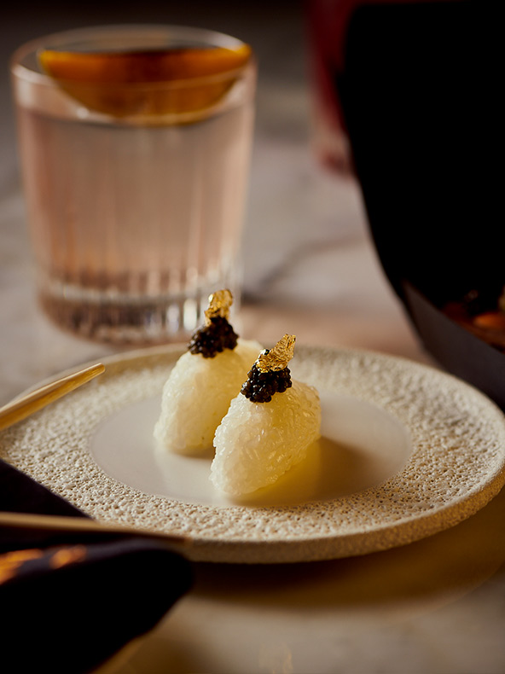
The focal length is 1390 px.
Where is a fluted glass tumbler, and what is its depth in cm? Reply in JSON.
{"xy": [134, 174], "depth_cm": 45.9}
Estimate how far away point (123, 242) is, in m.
0.467
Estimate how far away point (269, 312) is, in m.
0.516
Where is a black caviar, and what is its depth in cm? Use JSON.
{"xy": [213, 338], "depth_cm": 37.9}
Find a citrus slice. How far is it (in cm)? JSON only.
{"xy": [146, 78], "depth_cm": 46.1}
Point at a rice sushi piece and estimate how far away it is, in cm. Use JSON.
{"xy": [204, 382], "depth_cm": 37.5}
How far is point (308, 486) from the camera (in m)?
0.353
